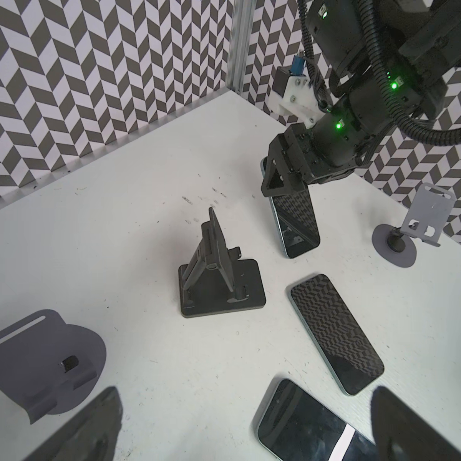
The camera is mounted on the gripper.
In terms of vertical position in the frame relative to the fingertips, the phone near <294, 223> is further up.
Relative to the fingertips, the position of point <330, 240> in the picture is higher.
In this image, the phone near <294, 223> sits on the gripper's right.
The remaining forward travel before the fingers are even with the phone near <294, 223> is 29.8 centimetres.
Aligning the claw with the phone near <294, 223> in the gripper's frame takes 8.4 centimetres right and 4.9 centimetres down.
